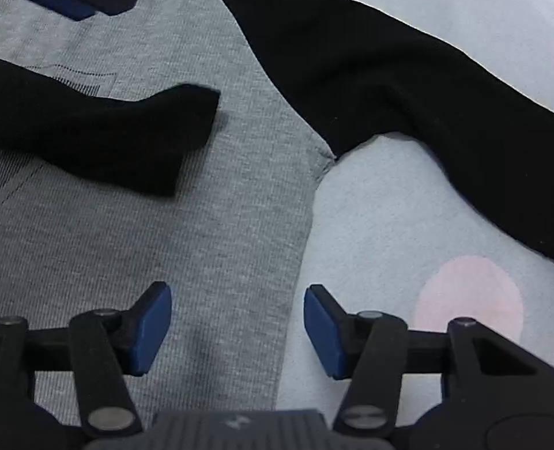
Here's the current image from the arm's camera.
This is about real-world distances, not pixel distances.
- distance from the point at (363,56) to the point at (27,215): 23.0 cm
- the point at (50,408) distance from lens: 17.9 cm
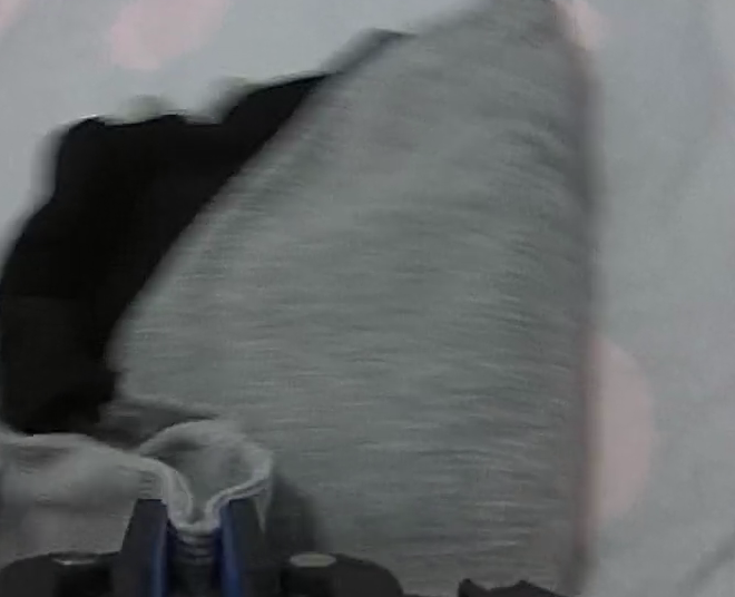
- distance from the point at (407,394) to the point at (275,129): 11.4 cm
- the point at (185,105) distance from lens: 35.1 cm
